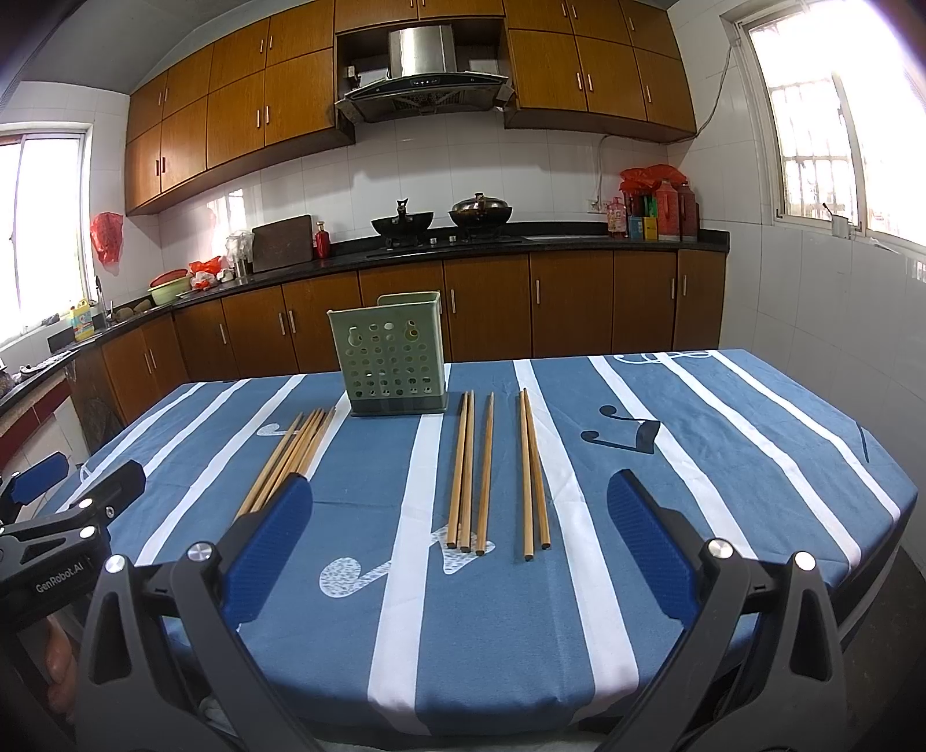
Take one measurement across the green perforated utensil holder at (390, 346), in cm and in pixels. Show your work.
Physical span ≈ 13.1 cm
Edge pixels: (338, 359), (442, 351)
Apparent span = √((442 - 338)² + (359 - 351)²) = 104 px
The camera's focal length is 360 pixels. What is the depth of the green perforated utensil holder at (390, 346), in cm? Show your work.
Depth = focal length × physical span / apparent span = 360 × 13.1 / 104 = 45.3 cm
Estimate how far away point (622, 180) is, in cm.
183.6
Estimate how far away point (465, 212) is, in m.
1.600
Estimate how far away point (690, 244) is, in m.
1.480
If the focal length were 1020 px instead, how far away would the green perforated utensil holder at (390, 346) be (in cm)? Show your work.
Depth = focal length × physical span / apparent span = 1020 × 13.1 / 104 = 128.5 cm
